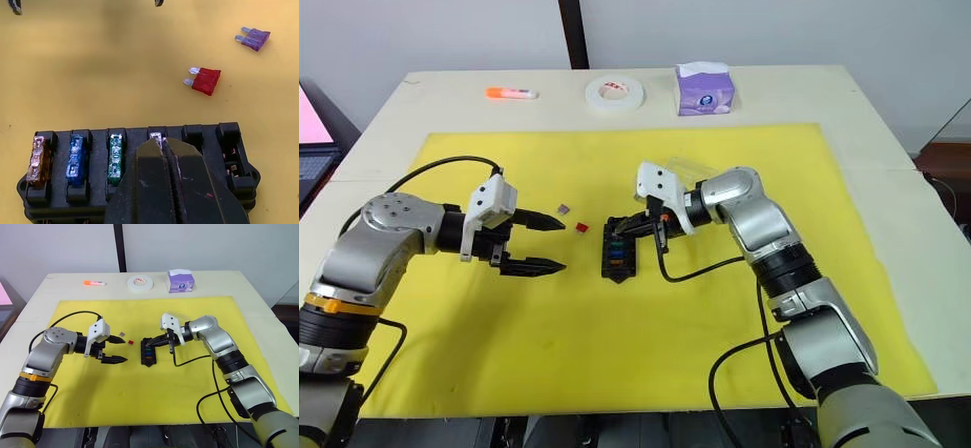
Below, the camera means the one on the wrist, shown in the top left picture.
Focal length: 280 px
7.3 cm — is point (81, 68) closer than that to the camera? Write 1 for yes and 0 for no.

0

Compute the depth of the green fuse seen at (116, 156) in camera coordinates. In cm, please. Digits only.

11.0

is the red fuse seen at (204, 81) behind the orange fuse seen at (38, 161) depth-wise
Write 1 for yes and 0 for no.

1

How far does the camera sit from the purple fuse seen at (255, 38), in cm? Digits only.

18.1

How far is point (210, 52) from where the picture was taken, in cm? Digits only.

17.5

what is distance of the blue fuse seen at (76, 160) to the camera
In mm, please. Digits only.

107

